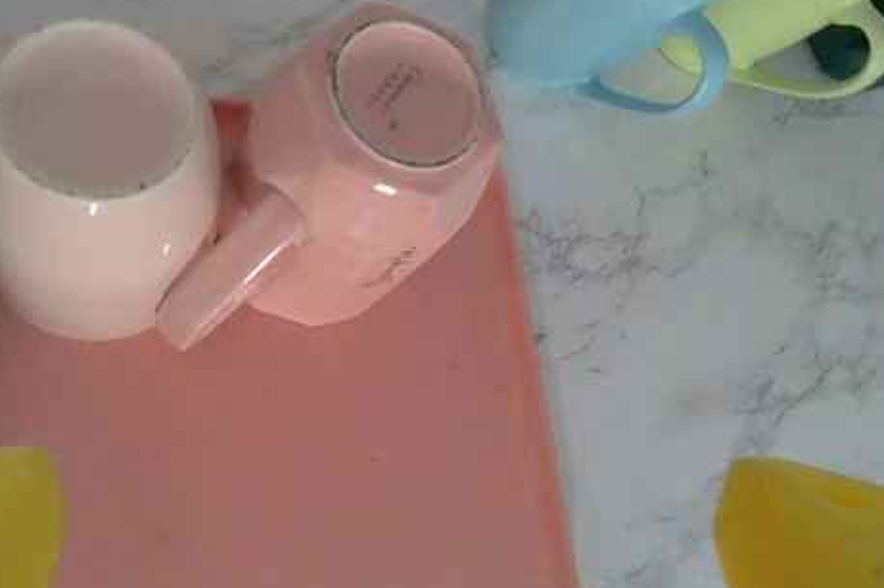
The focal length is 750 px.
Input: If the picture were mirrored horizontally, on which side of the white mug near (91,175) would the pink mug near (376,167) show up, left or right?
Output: left
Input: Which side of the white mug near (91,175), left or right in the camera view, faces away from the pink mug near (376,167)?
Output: left
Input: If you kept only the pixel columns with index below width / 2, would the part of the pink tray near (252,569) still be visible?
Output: yes
